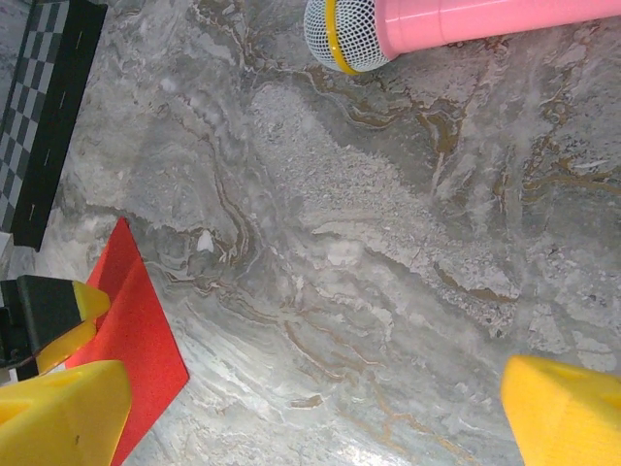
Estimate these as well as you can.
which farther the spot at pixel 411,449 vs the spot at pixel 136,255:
spot at pixel 136,255
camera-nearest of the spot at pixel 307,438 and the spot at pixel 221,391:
spot at pixel 307,438
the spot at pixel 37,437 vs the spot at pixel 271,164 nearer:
spot at pixel 37,437
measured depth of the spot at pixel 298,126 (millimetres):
260
